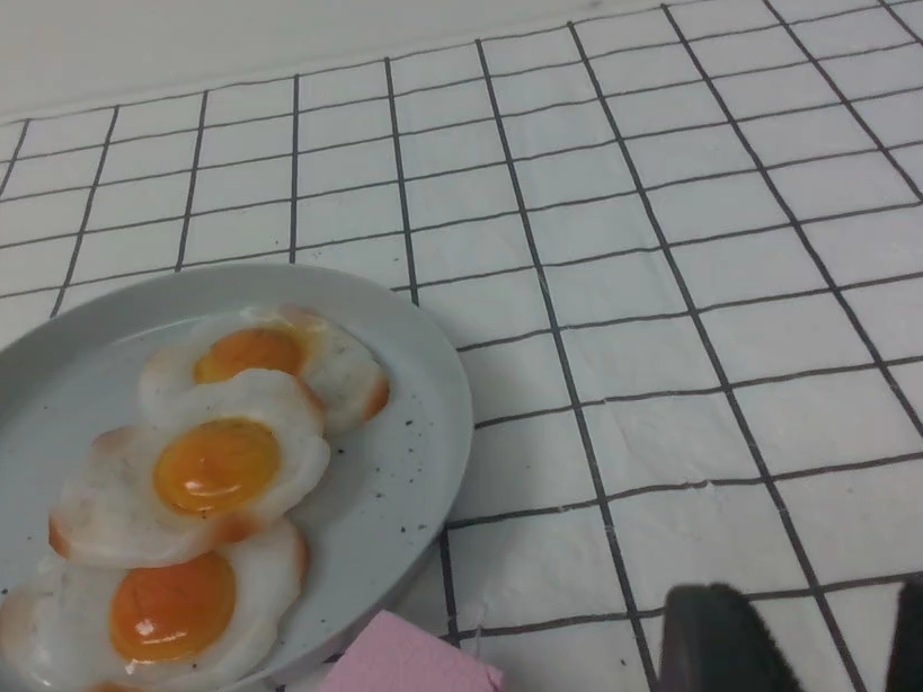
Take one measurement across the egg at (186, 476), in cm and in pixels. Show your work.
True size ≈ 8.7 cm
Opposite edges: (50, 531), (323, 422)
Size in the image = √((323 - 50)² + (531 - 422)²) = 294 px
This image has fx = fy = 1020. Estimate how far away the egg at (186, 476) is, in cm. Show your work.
Depth = focal length × true size / size in the image = 1020 × 8.7 / 294 = 30.2 cm
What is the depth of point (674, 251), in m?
0.376
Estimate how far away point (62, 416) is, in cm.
36.5
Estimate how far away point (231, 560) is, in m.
0.294
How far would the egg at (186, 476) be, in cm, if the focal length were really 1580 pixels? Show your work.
Depth = focal length × true size / size in the image = 1580 × 8.7 / 294 = 46.8 cm
